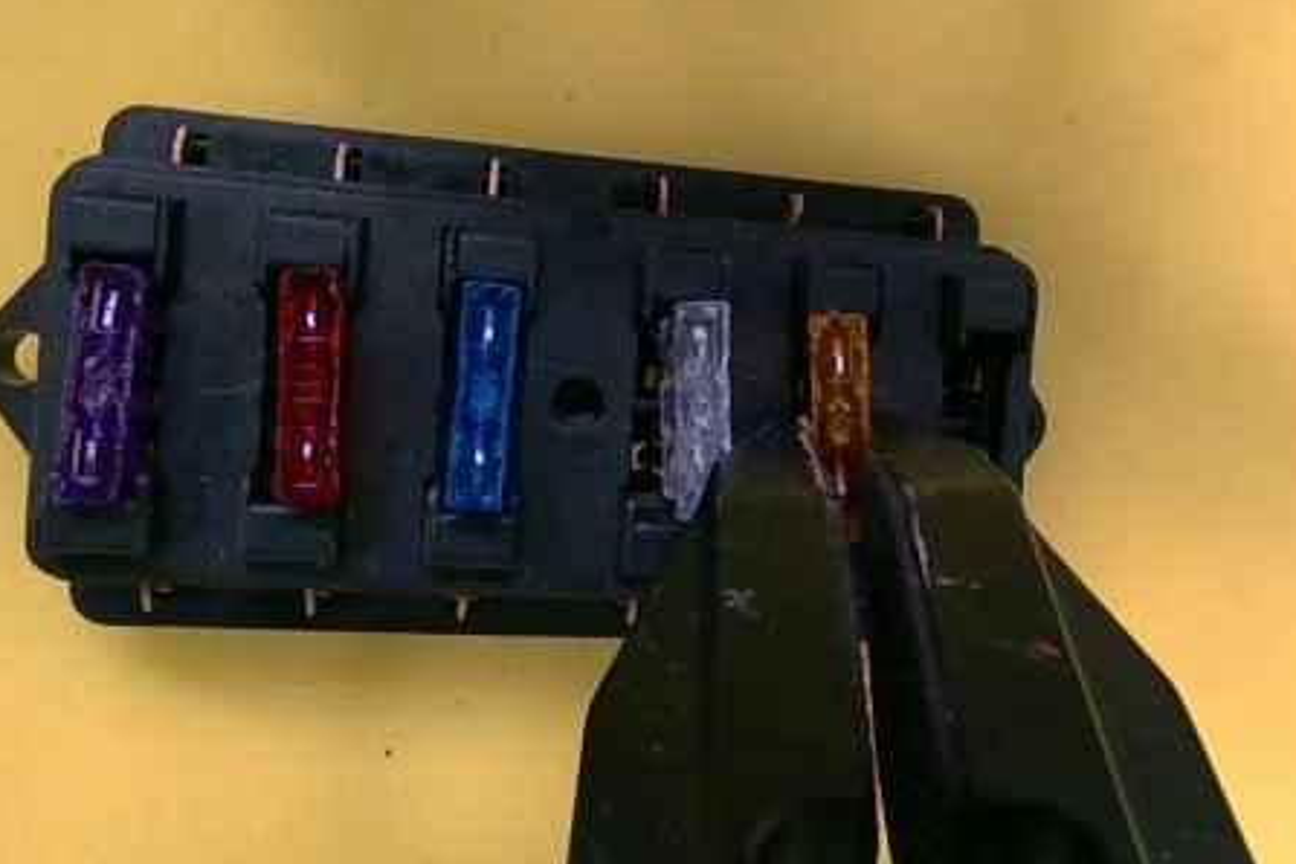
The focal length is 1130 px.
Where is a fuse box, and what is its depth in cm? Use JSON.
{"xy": [375, 384], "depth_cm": 9.9}
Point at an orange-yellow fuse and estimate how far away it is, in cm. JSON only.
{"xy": [839, 334], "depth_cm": 10.3}
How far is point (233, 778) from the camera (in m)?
0.118
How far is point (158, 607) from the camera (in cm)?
10.9
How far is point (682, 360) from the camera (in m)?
0.101
